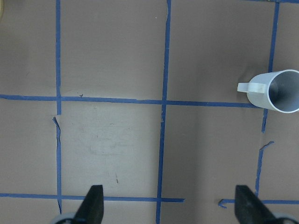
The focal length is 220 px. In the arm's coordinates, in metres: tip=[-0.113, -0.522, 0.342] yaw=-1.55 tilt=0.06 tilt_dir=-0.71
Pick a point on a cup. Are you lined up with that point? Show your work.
Cup: at (275, 91)
Spot straight below the gripper: (151, 126)
Offset right in the picture ≈ 0.287 m
Offset up in the picture ≈ 0.076 m
Picture right, in the arm's axes = (cos(yaw), sin(yaw)) = (cos(-1.55), sin(-1.55)) = (0.021, -1.000)
Picture up, in the arm's axes = (-sin(yaw), cos(yaw)) = (1.000, 0.021)
Move = offset right * picture right + offset up * picture up = 0.287 * (0.021, -1.000) + 0.076 * (1.000, 0.021) = (0.082, -0.285) m
Target = tip + move = (-0.113, -0.522) + (0.082, -0.285) = (-0.031, -0.807) m
Length of the move = sqrt(0.082^2 + (-0.285)^2) = 0.297 m
Lined up (within 0.02 m)? 0.297 >= 0.02, so no
